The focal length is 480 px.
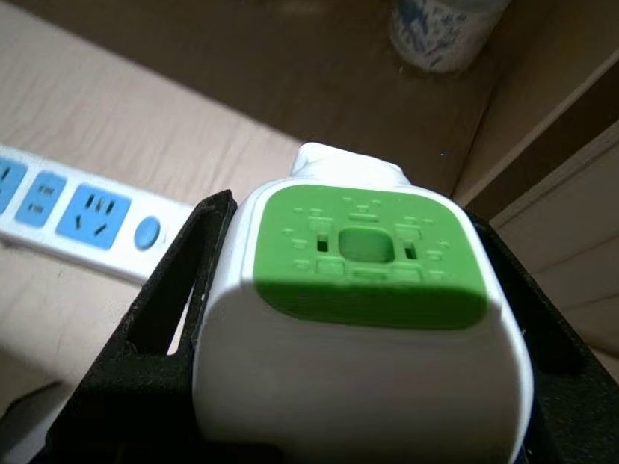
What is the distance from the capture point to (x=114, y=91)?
345 mm

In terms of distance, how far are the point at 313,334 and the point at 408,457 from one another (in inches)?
0.86

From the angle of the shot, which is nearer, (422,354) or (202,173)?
(422,354)

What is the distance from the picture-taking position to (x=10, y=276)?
0.967 feet

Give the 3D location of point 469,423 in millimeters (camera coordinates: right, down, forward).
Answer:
(22, 27, 67)

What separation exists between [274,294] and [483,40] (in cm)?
31.5

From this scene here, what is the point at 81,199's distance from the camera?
28.2 cm

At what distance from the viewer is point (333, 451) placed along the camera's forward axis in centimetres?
6.6

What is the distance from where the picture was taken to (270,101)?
35.6cm

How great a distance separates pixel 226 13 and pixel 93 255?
0.222 metres

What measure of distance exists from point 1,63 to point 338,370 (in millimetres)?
387

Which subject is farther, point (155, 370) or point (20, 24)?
point (20, 24)

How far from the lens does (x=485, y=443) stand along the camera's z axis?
0.223 feet

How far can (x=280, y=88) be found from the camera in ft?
1.181

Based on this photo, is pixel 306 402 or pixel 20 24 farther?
pixel 20 24

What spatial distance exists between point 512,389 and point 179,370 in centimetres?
4.9

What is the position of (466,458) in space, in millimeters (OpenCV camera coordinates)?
(22, 32, 68)

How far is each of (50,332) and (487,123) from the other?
0.316 meters

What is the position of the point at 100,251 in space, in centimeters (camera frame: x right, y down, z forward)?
(-12.1, 1.1, 27.5)

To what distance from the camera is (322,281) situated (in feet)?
0.237

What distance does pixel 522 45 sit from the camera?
34.7 cm
